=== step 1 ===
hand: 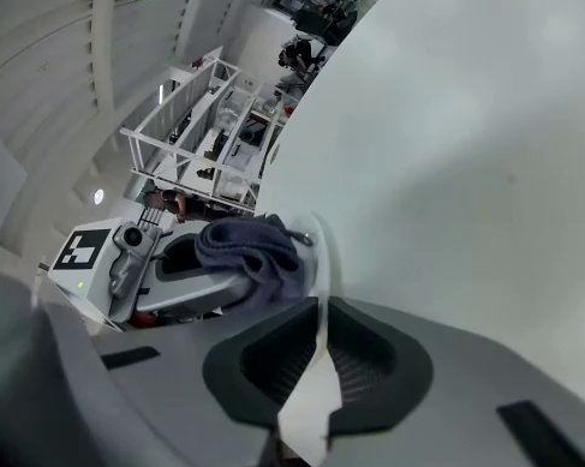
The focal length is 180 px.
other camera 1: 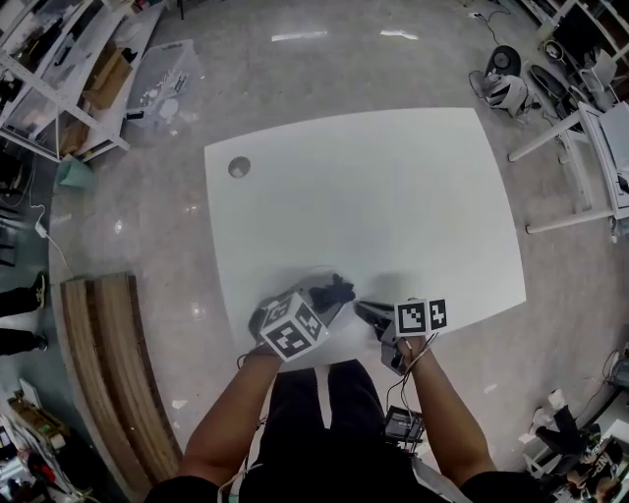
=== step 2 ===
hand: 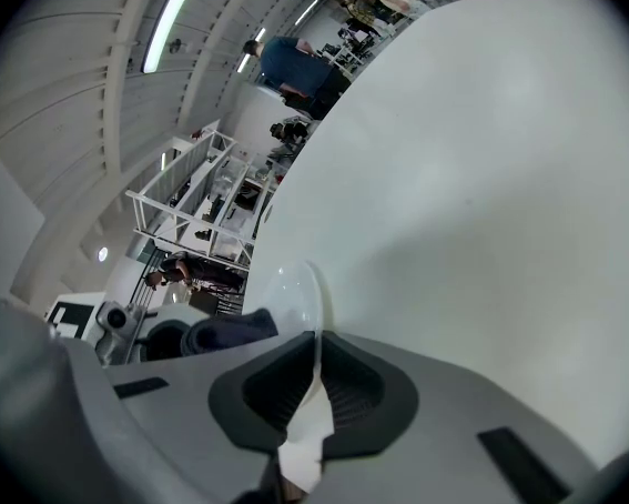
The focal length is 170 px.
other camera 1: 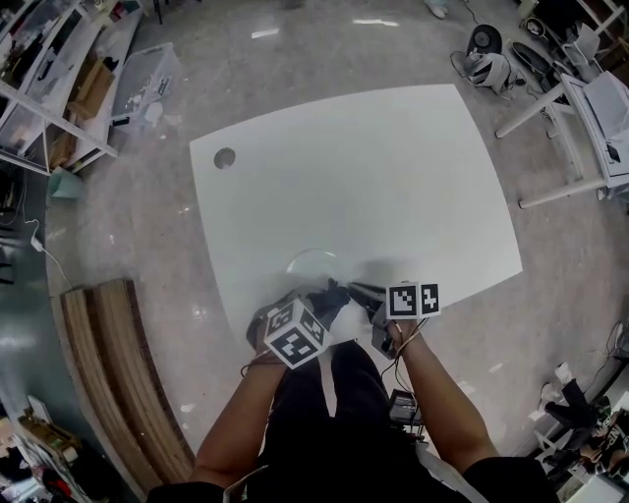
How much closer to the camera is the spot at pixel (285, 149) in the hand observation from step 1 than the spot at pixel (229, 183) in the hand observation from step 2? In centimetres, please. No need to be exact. 182cm
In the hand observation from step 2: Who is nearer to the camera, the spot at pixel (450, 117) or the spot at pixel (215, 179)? the spot at pixel (450, 117)
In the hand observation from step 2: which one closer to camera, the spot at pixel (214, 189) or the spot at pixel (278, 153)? the spot at pixel (214, 189)
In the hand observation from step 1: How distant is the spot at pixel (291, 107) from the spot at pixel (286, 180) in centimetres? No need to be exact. ~369cm
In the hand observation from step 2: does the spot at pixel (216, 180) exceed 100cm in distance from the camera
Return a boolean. true
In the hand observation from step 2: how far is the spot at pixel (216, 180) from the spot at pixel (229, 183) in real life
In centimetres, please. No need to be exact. ~21cm
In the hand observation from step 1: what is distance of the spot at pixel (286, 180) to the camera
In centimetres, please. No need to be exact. ~33cm
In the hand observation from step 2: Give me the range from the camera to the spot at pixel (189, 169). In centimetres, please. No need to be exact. ~230cm
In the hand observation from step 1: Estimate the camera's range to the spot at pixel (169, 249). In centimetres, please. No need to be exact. ~17cm
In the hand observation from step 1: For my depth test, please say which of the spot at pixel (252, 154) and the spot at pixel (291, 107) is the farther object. the spot at pixel (291, 107)
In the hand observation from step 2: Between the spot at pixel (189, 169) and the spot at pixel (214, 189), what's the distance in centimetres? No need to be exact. ~80cm
